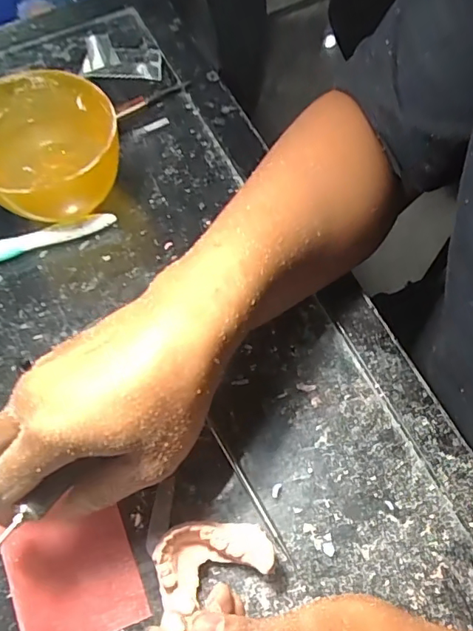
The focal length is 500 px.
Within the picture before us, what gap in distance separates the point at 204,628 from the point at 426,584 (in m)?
0.15

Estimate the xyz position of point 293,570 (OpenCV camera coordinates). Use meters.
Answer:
(0.037, 0.165, 0.284)

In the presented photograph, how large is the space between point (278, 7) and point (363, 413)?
1.76 metres

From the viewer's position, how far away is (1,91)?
42.6 cm

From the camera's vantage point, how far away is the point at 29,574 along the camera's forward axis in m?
0.29

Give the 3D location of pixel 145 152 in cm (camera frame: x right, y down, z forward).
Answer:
(-7.0, -12.2, 46.9)

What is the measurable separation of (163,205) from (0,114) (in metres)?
0.13

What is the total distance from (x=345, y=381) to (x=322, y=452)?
0.184 ft

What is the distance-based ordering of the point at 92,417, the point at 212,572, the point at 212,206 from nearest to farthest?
the point at 92,417
the point at 212,572
the point at 212,206

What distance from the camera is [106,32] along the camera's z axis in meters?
0.55

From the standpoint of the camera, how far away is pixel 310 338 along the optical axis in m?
0.37

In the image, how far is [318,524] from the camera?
0.977 ft

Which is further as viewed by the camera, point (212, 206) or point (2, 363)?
point (212, 206)

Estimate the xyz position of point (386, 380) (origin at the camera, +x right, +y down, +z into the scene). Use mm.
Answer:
(111, 53, 350)

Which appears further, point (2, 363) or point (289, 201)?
point (2, 363)

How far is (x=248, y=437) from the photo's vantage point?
335 millimetres

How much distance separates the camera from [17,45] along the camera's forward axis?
1.793 feet

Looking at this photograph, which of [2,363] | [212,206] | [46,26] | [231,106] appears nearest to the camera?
[2,363]

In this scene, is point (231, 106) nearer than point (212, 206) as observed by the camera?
No

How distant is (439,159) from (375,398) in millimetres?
165

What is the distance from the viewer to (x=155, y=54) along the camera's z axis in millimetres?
526

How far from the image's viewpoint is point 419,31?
323mm

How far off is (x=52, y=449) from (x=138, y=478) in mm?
45
